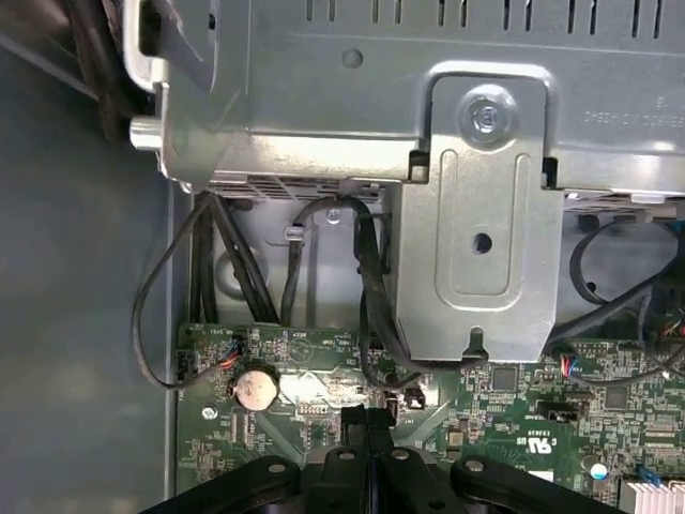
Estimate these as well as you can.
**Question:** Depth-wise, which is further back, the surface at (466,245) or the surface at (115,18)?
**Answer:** surface at (466,245)

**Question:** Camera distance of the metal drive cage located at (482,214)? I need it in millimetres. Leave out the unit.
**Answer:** 126

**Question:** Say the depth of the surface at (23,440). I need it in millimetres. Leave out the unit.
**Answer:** 109

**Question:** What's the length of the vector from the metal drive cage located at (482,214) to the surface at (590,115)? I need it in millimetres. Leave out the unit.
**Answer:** 44

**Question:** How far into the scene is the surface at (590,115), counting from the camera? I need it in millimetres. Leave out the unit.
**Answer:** 125

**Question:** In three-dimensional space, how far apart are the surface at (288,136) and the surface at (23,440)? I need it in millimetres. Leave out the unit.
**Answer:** 109

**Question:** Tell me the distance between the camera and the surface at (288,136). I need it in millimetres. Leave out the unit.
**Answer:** 126

